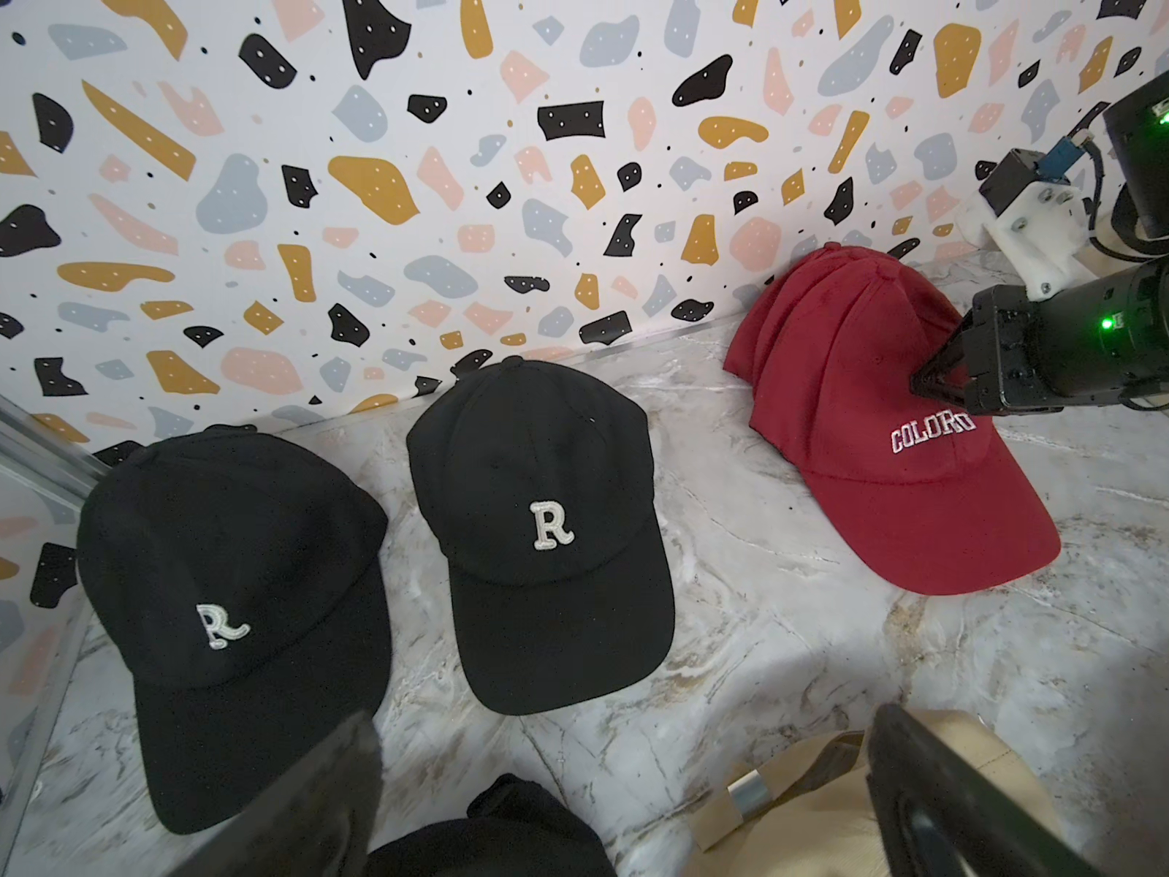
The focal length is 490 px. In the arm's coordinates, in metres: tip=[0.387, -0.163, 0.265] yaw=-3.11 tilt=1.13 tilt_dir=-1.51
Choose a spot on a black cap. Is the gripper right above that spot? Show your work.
Black cap: at (530, 446)
Where the gripper would land: (649, 822)
Error right in the picture: about -0.072 m
Error up in the picture: about 0.192 m
Picture right, in the arm's axes = (cos(yaw), sin(yaw)) = (cos(-3.11), sin(-3.11)) = (-1.000, -0.032)
Picture up, in the arm's axes = (-sin(yaw), cos(yaw)) = (0.032, -1.000)
Move = error right * picture right + error up * picture up = -0.072 * (-1.000, -0.032) + 0.192 * (0.032, -1.000) = (0.078, -0.190) m
Target = tip + move = (0.387, -0.163) + (0.078, -0.190) = (0.465, -0.353) m
Distance to move = sqrt(0.078^2 + (-0.190)^2) = 0.205 m
Lined up (within 0.02 m)? 0.205 >= 0.02, so no
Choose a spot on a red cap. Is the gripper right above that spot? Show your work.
Red cap: at (915, 476)
Where the gripper would land: (649, 822)
Error right in the picture: about 0.210 m
Error up in the picture: about 0.198 m
Picture right, in the arm's axes = (cos(yaw), sin(yaw)) = (cos(-3.11), sin(-3.11)) = (-1.000, -0.032)
Picture up, in the arm's axes = (-sin(yaw), cos(yaw)) = (0.032, -1.000)
Move = error right * picture right + error up * picture up = 0.210 * (-1.000, -0.032) + 0.198 * (0.032, -1.000) = (-0.204, -0.205) m
Target = tip + move = (0.387, -0.163) + (-0.204, -0.205) = (0.183, -0.368) m
Distance to move = sqrt((-0.204)^2 + (-0.205)^2) = 0.289 m
Lined up (within 0.02 m)? 0.289 >= 0.02, so no
